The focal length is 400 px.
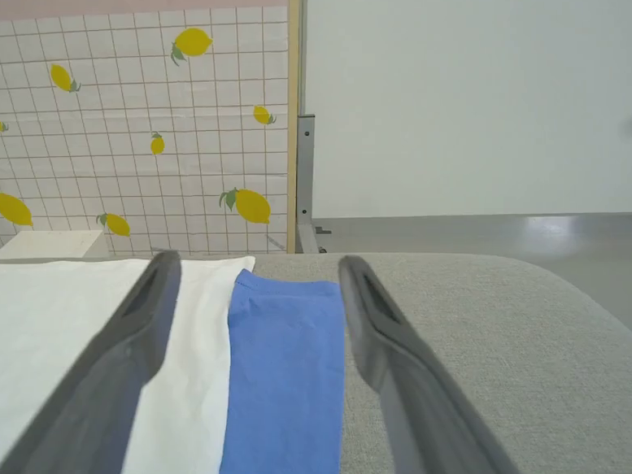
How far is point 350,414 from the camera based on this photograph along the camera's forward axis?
27.0 centimetres

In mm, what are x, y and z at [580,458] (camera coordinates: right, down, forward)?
(159, 134, 270)

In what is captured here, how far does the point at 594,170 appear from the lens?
45.72 inches

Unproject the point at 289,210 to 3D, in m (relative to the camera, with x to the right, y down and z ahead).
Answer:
(-0.062, -0.062, 0.944)

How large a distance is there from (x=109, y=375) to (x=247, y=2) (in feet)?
2.663

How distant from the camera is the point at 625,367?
13.93 inches

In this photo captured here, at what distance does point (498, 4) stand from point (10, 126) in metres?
1.112

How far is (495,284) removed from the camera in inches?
17.08

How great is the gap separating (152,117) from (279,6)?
336mm

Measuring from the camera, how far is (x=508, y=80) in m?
1.020

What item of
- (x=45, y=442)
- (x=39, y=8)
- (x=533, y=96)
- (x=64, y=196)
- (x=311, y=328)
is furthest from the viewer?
(x=533, y=96)

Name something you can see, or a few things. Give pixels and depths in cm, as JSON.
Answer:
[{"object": "sleeve", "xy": [285, 376], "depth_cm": 28.9}]

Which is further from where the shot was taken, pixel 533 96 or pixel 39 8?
pixel 533 96

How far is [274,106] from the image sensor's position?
825mm

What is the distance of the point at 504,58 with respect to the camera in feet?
3.261

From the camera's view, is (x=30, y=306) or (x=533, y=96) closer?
(x=30, y=306)

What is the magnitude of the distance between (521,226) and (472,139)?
0.392 meters

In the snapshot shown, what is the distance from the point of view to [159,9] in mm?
711
